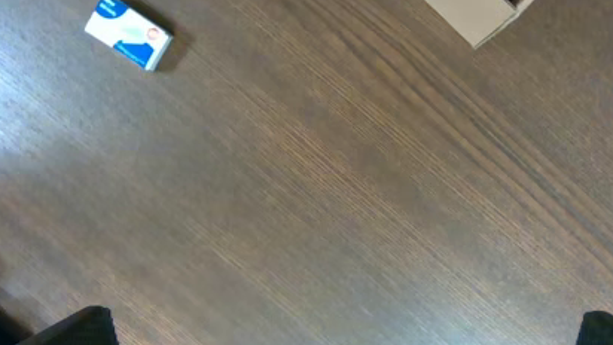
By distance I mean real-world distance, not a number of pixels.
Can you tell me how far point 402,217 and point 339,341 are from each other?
0.102 metres

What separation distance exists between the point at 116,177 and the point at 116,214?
28 millimetres

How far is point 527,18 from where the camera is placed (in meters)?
0.318

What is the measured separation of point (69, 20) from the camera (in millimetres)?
362

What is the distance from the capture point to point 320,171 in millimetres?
347

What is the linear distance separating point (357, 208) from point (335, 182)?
25mm

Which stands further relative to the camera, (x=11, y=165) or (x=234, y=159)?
(x=11, y=165)

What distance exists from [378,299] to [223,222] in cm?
12.6

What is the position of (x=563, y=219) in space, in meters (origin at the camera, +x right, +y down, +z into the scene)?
(0.181, 0.033, 0.327)

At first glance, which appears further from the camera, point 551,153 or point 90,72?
point 90,72

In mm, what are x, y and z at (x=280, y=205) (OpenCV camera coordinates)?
(-18, 24, 353)

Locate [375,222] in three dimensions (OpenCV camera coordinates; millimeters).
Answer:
(50, 36, 345)

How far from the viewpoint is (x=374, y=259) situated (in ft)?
1.140

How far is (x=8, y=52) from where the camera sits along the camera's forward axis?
1.215 ft

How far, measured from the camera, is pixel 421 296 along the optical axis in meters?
0.345

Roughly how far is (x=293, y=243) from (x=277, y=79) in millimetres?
118

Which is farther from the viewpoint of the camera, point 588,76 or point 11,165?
point 11,165

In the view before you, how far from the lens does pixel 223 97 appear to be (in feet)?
1.153

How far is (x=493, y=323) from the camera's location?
0.340 m

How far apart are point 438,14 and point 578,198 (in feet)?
0.534

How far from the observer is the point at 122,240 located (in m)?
0.372
